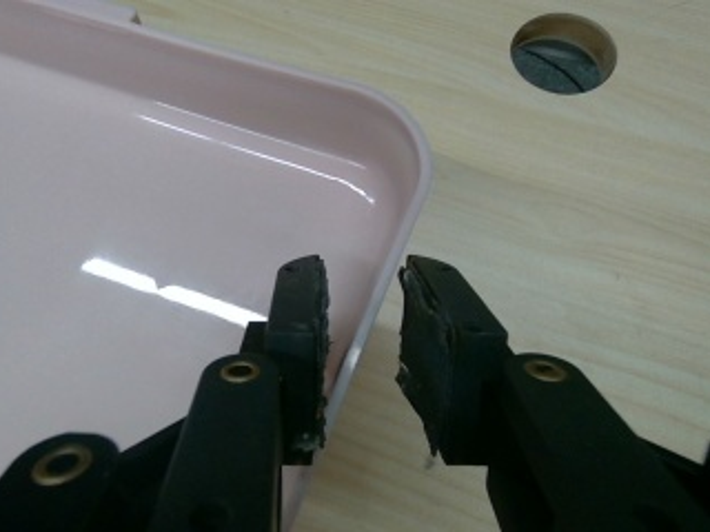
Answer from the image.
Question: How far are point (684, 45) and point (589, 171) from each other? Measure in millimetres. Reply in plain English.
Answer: The distance from point (684, 45) to point (589, 171) is 85 millimetres.

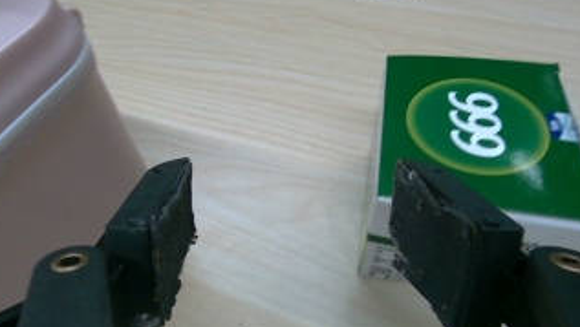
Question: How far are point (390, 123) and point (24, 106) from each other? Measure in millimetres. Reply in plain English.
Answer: The distance from point (390, 123) to point (24, 106) is 136 millimetres.

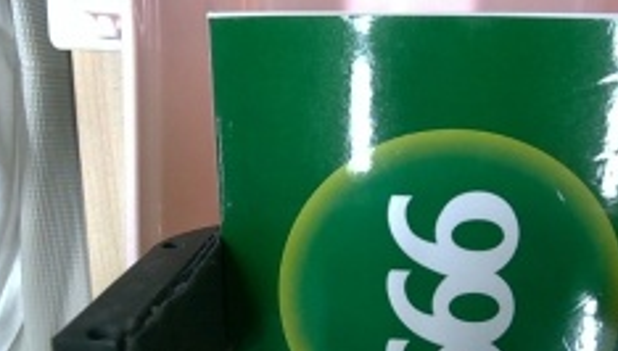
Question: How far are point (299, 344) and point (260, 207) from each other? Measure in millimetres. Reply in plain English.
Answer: The distance from point (299, 344) to point (260, 207) is 23 millimetres.

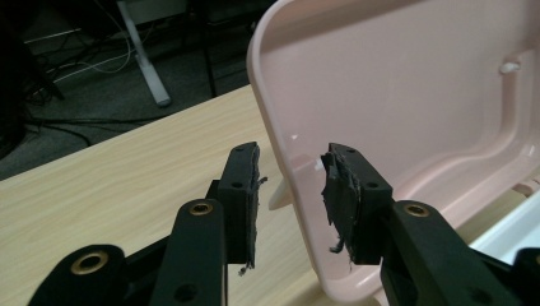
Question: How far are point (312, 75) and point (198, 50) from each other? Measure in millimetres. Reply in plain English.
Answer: The distance from point (312, 75) to point (198, 50) is 1683 millimetres.

